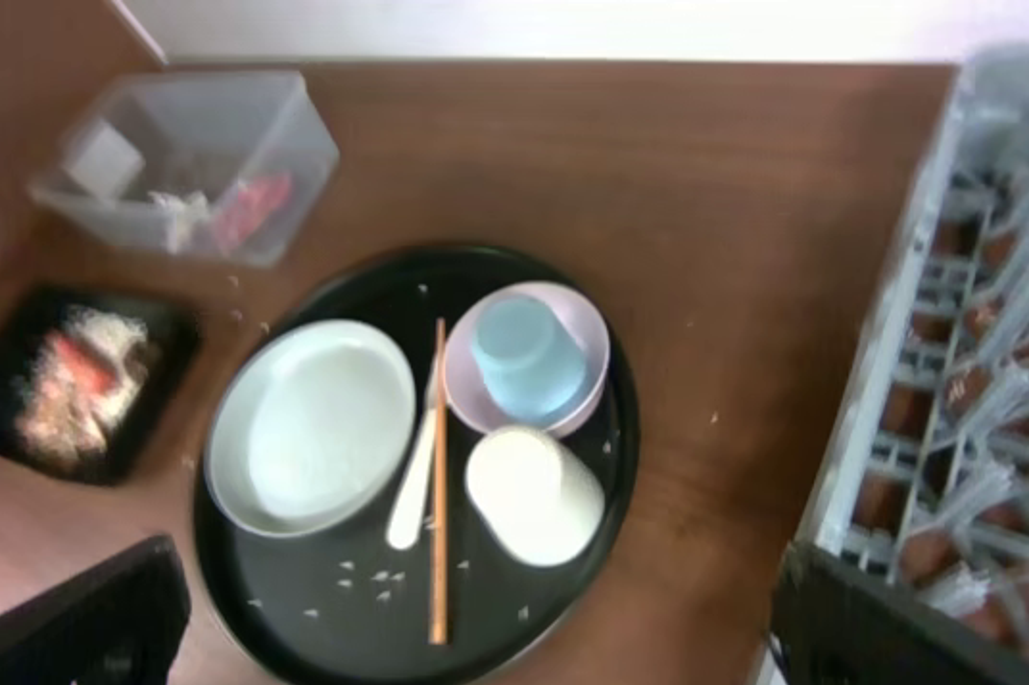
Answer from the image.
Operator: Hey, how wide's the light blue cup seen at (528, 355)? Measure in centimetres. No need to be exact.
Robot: 9
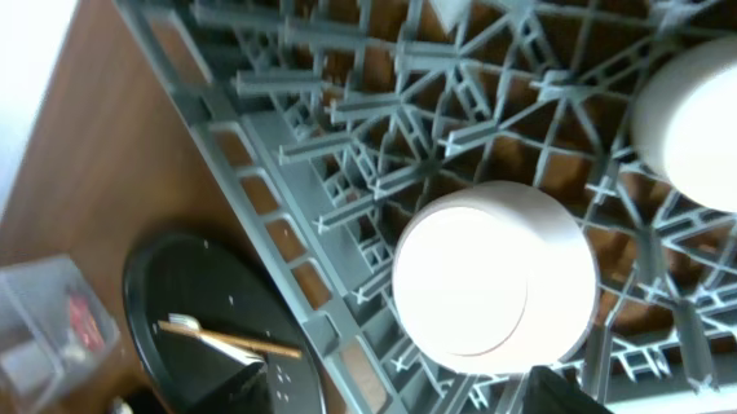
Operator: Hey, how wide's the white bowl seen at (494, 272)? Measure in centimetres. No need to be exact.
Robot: 12
